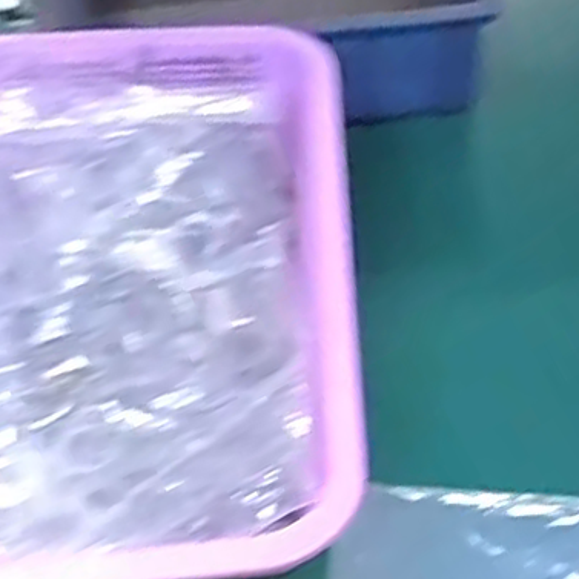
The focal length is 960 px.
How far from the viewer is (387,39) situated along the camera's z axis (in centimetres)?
57.4

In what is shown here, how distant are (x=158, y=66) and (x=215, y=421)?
0.647ft

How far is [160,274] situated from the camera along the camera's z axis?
1.515 feet

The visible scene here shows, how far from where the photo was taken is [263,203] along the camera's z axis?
19.75 inches

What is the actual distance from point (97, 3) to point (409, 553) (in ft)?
1.432

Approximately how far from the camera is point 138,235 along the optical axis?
0.475 metres

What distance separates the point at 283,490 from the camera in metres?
0.349

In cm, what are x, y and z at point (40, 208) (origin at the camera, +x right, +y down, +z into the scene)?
(-11.2, -3.4, 48.4)

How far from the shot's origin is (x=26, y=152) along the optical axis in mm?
485

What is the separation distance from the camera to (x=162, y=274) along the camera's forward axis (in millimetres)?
462

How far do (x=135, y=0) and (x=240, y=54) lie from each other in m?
0.195

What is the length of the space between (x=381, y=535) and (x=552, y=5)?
39.6 cm

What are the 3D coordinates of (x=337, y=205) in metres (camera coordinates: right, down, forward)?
(0.022, -0.036, 0.434)

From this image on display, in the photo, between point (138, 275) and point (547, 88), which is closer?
point (138, 275)

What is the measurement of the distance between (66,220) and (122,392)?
9.4 cm

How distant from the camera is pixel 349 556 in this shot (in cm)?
40.7

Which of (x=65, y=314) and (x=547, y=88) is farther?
(x=547, y=88)

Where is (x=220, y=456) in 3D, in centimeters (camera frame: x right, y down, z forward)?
(-2.8, 6.8, 39.4)

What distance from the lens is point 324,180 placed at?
44.5 cm
